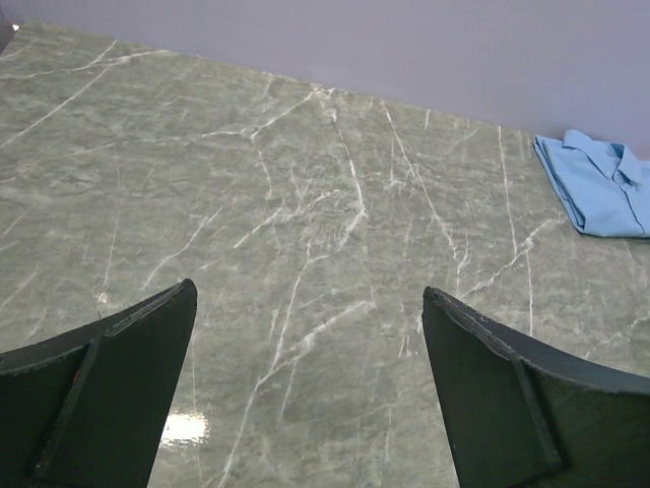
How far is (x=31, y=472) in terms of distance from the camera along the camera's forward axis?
0.233ft

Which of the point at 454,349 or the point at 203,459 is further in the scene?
the point at 203,459

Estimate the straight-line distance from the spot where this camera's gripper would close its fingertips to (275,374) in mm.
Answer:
252

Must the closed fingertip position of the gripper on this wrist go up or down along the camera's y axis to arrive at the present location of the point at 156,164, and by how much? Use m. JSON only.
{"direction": "up", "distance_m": 0.116}

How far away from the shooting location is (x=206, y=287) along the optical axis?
40.4 cm

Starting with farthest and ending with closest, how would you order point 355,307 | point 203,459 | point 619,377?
point 355,307
point 203,459
point 619,377

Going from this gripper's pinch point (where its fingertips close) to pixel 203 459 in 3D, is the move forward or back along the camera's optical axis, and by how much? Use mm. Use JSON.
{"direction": "forward", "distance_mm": 173}

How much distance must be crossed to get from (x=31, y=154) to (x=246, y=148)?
239 millimetres

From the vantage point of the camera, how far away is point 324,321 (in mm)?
420

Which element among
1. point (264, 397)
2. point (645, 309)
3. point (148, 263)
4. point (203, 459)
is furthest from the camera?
point (645, 309)

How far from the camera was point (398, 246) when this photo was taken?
507 mm

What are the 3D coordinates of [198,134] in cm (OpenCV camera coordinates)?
(-16.3, -14.6, 51.6)

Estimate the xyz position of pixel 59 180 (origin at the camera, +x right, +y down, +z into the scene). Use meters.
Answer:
(-0.284, -0.071, 0.423)

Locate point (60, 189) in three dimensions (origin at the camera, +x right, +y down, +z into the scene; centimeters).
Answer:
(-27.9, -6.0, 41.7)

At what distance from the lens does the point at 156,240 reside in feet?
1.368

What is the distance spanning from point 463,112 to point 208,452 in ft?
2.188

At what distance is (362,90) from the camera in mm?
670

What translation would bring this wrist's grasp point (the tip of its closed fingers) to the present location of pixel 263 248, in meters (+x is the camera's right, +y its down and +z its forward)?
(-0.062, -0.016, 0.299)

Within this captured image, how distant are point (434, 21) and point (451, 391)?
60.8 centimetres

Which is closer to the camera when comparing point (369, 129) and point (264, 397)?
point (264, 397)

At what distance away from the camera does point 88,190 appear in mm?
426

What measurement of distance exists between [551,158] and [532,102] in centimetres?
10.7

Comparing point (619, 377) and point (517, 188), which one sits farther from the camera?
point (517, 188)

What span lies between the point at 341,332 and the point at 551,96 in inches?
23.30

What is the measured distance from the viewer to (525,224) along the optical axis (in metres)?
0.606

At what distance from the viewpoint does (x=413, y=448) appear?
0.374 meters

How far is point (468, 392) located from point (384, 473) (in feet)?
0.992
